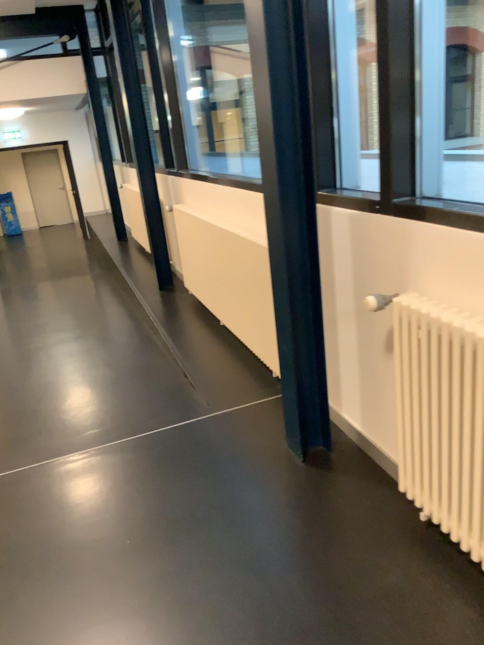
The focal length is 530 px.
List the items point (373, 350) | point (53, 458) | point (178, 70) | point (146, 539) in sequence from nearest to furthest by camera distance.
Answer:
point (146, 539)
point (373, 350)
point (53, 458)
point (178, 70)

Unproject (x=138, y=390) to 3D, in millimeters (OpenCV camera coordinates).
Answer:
(-630, 463, 3285)

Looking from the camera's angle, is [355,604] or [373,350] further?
[373,350]

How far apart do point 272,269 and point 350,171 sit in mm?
553

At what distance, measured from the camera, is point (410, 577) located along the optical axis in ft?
5.57

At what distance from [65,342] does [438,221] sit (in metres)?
3.56

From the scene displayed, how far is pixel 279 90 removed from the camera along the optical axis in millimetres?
1929

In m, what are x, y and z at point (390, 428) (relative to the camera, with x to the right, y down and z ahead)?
(0.59, 0.45, 2.11)

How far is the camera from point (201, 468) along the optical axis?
93.7 inches

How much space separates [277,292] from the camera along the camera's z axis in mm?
2139

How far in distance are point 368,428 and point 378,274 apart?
724 mm

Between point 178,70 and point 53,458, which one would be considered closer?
point 53,458

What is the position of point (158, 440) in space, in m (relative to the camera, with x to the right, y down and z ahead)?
(-0.41, 0.62, 2.65)

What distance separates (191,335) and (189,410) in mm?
1137

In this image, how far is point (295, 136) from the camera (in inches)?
77.6

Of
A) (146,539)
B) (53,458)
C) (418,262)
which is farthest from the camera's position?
(53,458)

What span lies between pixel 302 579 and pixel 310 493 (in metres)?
0.43

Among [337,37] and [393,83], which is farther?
[337,37]

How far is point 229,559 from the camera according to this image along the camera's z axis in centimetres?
186

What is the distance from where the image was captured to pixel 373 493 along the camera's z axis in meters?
2.09

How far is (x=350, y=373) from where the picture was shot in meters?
2.37

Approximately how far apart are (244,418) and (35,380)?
1716mm

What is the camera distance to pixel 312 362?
7.20ft
